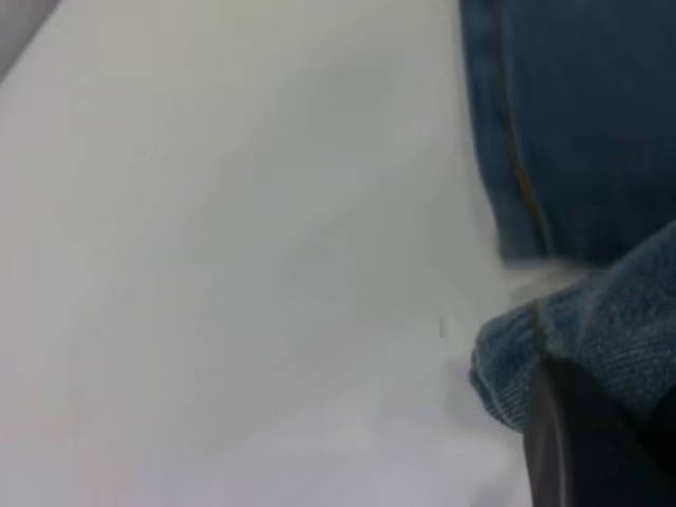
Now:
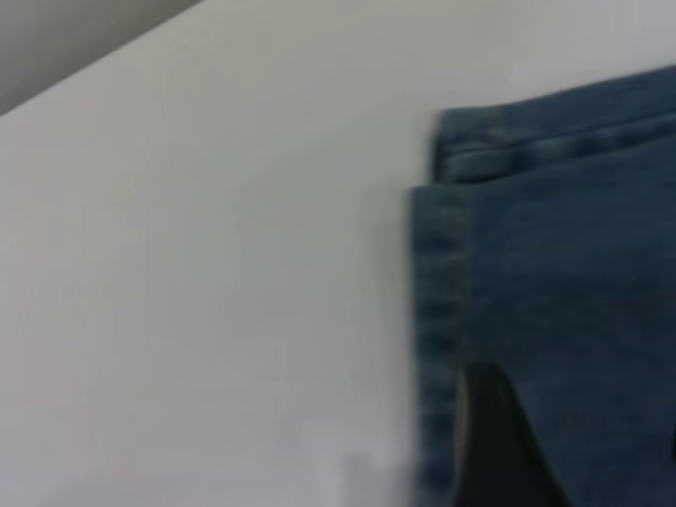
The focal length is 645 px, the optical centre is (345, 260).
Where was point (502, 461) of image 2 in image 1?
on the gripper
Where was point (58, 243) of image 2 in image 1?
[210, 55]
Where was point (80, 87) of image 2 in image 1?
out of view
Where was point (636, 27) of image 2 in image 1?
out of view
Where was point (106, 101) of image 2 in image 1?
out of view
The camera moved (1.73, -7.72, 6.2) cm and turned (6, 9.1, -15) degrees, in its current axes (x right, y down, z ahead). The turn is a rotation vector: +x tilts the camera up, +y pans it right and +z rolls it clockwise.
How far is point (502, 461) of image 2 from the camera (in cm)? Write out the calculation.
In image 1: it moves with the camera, so can't triangulate
Estimated depth ≈ 9.1 cm
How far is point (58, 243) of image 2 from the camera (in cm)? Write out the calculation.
In image 1: (210, 55)
Lens distortion: small
Without the rotation = (210, 55) rotated by (-6, -9.1, 15) degrees = (156, 79)
Parallax in y = 79 - 243 = -164 px
Pixels from centre = 79 - 260 = -181 px
Depth = (focal length * move down - pixels from centre * move ahead) / parallax = (645 * (-7.72) - (-181) * 6.2) / (-164) = (-4979.4 - (-1122.2)) / (-164) = -3857.2 / (-164) = 23.5 cm
